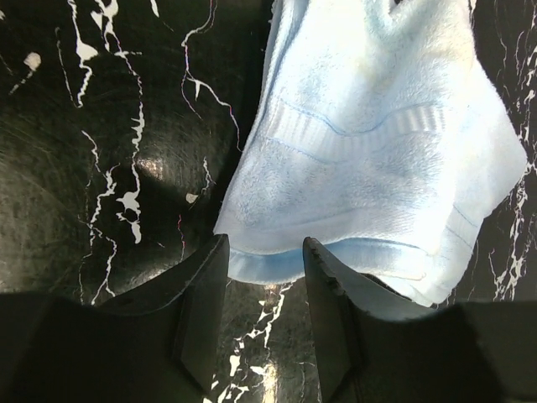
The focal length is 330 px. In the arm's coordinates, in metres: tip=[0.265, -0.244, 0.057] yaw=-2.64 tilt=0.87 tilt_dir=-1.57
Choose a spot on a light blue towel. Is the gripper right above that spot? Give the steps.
Light blue towel: pixel (383, 150)
Going straight down, the gripper lands at: (240, 235)
Error right in the image ≈ 0.080 m
Error up in the image ≈ 0.046 m
Image right, in the arm's axes = (cos(yaw), sin(yaw)) = (cos(-2.64), sin(-2.64)) = (-0.877, -0.481)
Image up, in the arm's axes = (-sin(yaw), cos(yaw)) = (0.481, -0.877)
Move = error right × image right + error up × image up = 0.080 × (-0.877, -0.481) + 0.046 × (0.481, -0.877) = (-0.048, -0.079) m
Goal = tip + move = (0.265, -0.244) + (-0.048, -0.079) = (0.217, -0.323) m
Distance to move = √((-0.048)² + (-0.079)²) = 0.092 m
Lined up (within 0.02 m)? 0.092 ≥ 0.02, so no
